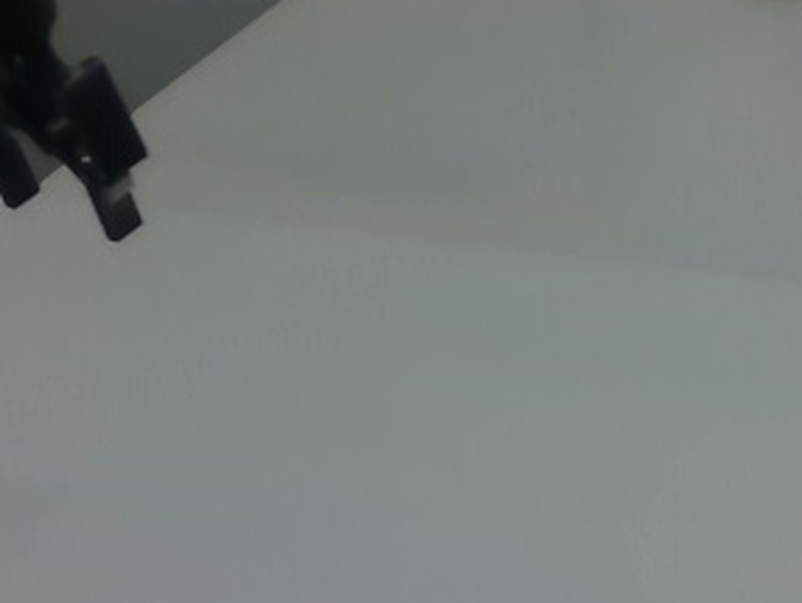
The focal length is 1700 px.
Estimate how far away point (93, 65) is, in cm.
84.7
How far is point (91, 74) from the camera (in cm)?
84.6
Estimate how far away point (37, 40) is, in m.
0.853
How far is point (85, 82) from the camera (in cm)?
84.4
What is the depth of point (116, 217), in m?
0.895
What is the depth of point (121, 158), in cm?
86.6
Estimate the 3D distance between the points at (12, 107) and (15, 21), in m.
0.048
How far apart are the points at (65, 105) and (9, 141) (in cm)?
12.1
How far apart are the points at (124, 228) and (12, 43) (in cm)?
11.4
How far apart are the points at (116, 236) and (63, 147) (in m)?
0.059
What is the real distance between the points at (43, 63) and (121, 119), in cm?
4.8
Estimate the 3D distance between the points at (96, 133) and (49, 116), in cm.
4.1
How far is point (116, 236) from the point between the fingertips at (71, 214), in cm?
5.0
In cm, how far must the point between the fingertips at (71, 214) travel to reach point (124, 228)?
5.6
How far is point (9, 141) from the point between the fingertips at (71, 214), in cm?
5.6
